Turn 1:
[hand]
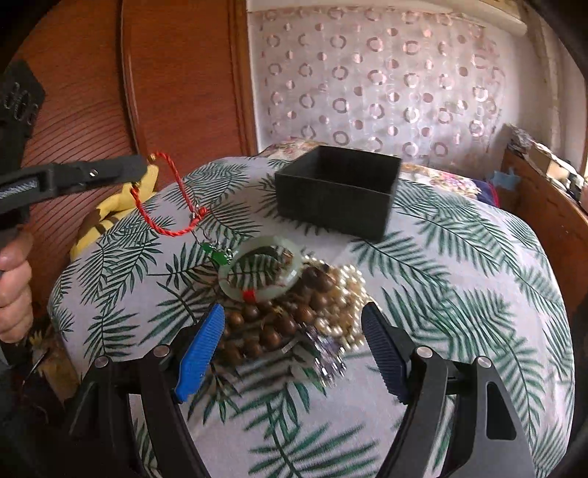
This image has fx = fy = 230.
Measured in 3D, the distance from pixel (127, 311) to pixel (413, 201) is 378 mm.
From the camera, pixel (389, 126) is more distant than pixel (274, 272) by 1446 mm.
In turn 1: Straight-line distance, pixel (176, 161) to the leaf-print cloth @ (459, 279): 1093 mm.
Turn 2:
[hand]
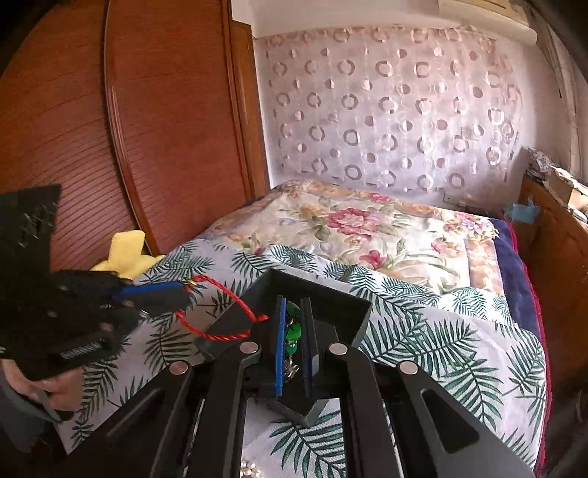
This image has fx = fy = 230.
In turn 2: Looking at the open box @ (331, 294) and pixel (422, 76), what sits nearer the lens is the open box @ (331, 294).
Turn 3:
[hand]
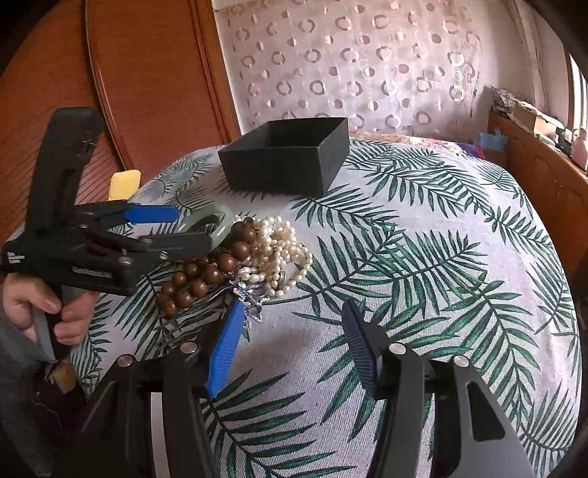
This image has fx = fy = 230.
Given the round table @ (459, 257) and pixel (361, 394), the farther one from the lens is the round table @ (459, 257).
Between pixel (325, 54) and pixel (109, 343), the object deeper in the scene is pixel (325, 54).
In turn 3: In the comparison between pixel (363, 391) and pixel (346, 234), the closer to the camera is pixel (363, 391).
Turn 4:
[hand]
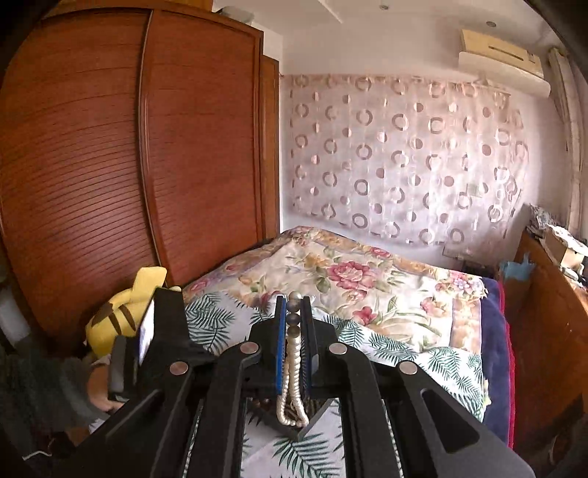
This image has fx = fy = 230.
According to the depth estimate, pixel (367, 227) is 2053 mm from the camera.
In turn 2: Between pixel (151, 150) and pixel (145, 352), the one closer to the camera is pixel (145, 352).
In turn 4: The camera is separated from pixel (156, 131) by 728 mm.
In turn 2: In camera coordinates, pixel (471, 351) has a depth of 180 mm.
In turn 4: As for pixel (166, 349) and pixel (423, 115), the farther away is pixel (423, 115).
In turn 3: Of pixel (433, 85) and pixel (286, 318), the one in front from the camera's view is pixel (286, 318).
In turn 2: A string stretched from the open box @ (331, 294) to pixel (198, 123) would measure 1063 mm.
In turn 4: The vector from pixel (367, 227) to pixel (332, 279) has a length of 1132 mm.
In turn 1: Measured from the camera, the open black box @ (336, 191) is 211 mm away.
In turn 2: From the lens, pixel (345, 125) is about 1697 mm away.
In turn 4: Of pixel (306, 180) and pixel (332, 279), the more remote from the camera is pixel (306, 180).
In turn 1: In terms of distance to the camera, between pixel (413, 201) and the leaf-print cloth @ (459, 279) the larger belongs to pixel (413, 201).
